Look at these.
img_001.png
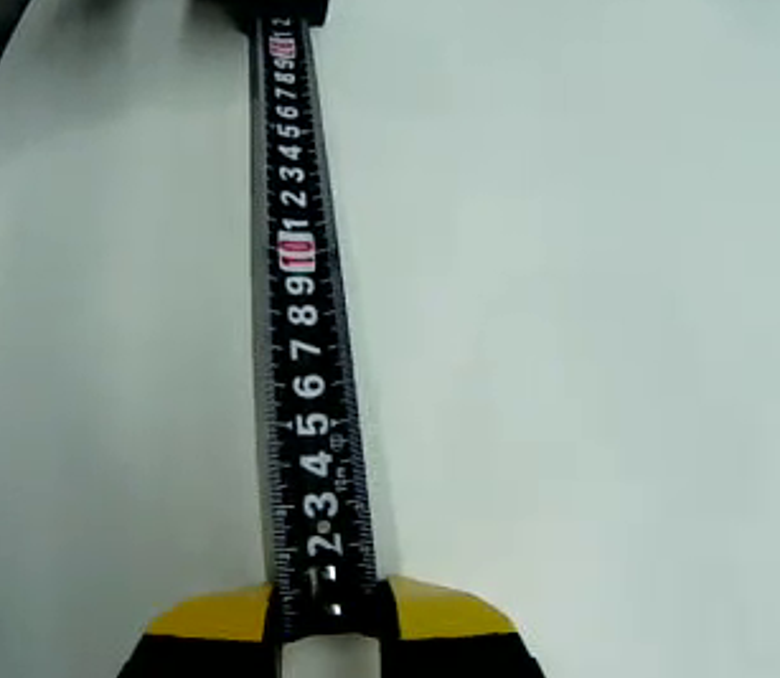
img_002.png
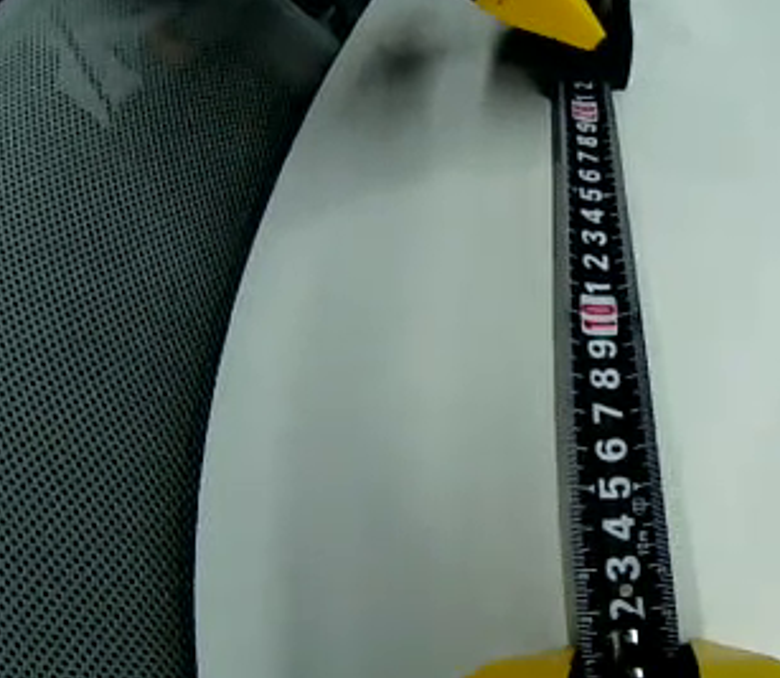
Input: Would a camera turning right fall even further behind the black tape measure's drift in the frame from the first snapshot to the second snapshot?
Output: No
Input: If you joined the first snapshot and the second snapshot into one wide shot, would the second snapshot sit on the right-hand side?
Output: No
